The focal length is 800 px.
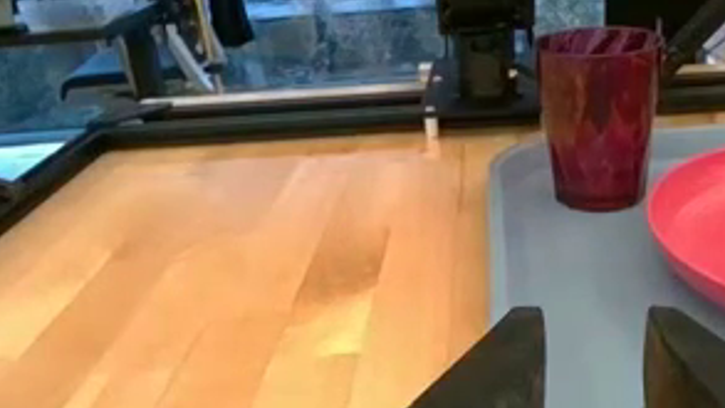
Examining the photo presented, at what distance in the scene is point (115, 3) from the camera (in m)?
2.136

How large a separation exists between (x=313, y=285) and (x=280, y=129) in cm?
30.9

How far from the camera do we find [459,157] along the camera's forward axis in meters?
0.682

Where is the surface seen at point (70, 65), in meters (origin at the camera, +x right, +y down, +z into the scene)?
(-1.224, -0.596, 3.726)

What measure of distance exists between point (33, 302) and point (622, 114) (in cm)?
39.0

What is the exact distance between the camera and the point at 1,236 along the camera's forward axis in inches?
25.44

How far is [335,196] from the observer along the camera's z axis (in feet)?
2.086

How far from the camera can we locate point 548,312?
1.434 ft

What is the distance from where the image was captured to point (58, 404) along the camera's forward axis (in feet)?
1.414

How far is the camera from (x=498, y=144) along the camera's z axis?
0.695 m

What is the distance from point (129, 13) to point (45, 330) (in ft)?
5.818

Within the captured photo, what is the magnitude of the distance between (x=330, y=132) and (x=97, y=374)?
378 millimetres

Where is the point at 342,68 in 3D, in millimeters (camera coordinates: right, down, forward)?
(-69, -574, 3457)

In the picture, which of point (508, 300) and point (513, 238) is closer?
point (508, 300)

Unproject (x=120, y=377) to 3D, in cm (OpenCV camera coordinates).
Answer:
(-12.2, 9.0, 44.6)

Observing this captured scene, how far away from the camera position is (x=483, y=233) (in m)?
0.540

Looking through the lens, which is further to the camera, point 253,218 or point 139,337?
point 253,218

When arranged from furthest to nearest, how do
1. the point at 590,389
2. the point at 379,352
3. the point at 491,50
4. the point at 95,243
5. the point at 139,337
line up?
1. the point at 491,50
2. the point at 95,243
3. the point at 139,337
4. the point at 379,352
5. the point at 590,389

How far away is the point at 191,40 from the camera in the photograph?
2.907 metres

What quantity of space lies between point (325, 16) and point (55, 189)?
109.16 inches

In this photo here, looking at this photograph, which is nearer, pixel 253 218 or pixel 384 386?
pixel 384 386

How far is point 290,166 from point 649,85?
326mm

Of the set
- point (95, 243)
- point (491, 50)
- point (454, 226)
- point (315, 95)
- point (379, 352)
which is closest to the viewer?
point (379, 352)
